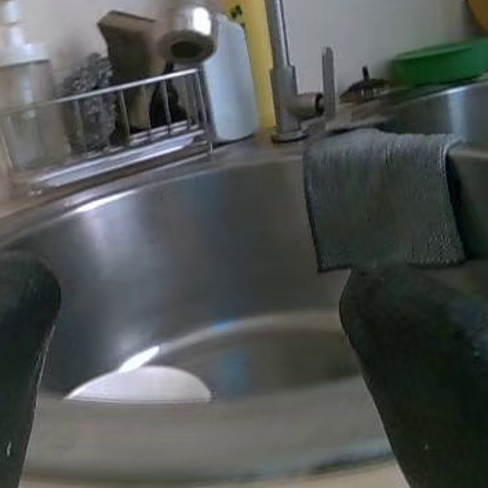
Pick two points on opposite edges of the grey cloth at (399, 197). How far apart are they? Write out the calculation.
True size: about 12.1 cm
Endpoints: (308, 201), (449, 196)
Size in pixels = sqrt((449 - 308)^2 + (201 - 196)^2) = 141 px
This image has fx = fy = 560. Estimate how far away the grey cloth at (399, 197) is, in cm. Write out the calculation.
Depth = focal length * true size / size in pixels = 560 * 12.1 / 141 = 48.1 cm
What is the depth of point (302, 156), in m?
0.51
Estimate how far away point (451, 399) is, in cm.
6.9
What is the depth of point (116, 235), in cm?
48.5
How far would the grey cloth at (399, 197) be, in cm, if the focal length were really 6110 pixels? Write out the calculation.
Depth = focal length * true size / size in pixels = 6110 * 12.1 / 141 = 524.3 cm
